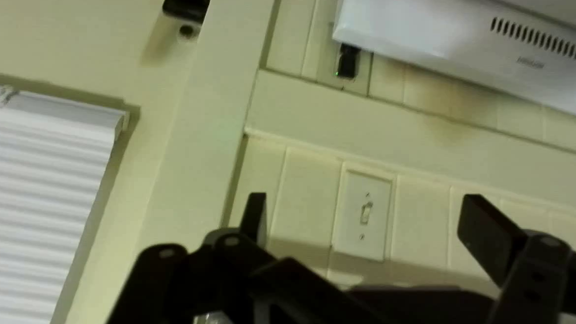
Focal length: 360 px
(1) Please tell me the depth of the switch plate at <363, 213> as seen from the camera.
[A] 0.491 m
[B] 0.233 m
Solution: A
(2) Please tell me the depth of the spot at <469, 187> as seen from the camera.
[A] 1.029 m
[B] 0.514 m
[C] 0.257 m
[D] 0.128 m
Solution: B
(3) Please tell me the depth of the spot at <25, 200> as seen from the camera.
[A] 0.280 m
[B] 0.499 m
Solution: B
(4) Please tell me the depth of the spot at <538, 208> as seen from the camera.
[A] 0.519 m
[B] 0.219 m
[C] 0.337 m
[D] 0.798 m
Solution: A
